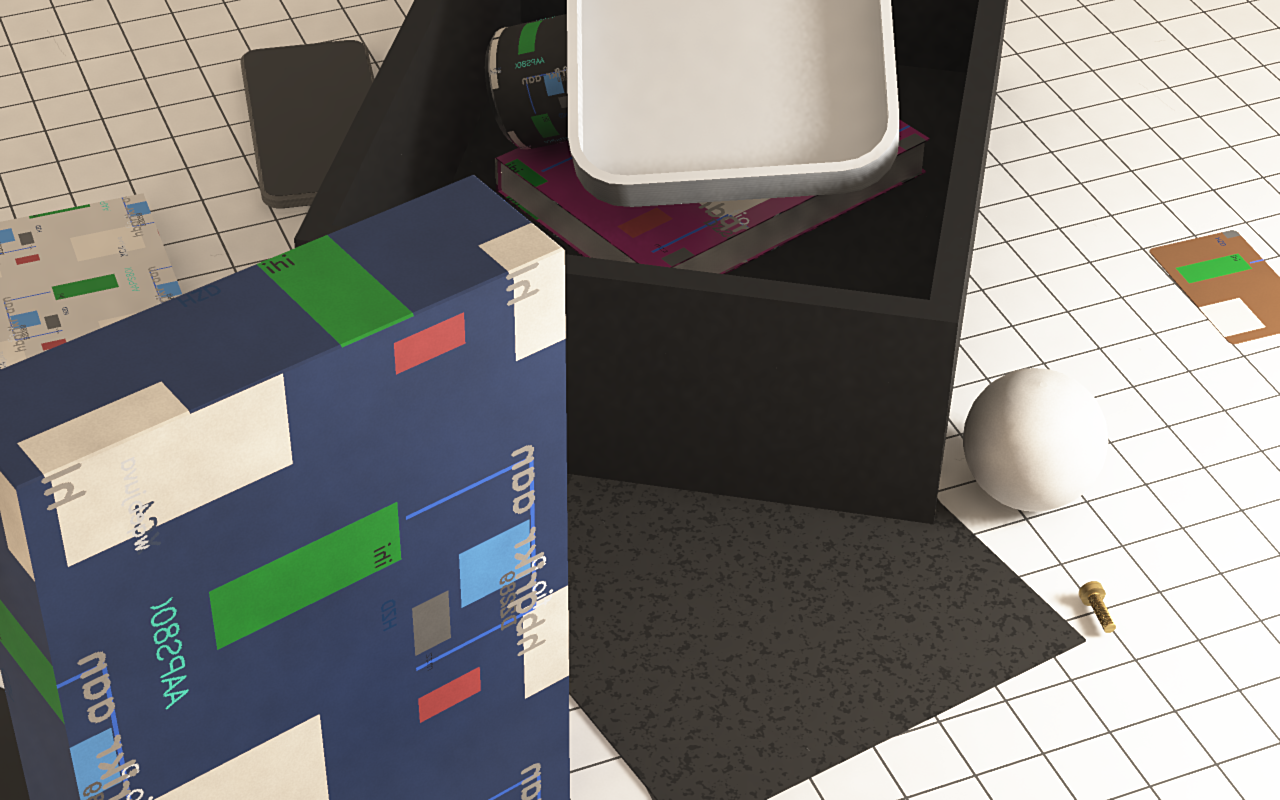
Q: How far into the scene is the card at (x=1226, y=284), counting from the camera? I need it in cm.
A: Around 128.2 centimeters
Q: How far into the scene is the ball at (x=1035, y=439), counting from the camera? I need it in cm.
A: Around 110.3 centimeters
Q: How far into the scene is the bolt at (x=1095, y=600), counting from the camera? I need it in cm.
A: Around 109.2 centimeters
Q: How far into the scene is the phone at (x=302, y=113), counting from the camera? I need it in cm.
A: Around 138.1 centimeters
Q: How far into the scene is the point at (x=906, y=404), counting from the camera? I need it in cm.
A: Around 109.5 centimeters
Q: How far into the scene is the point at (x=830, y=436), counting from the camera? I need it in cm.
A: Around 111.5 centimeters
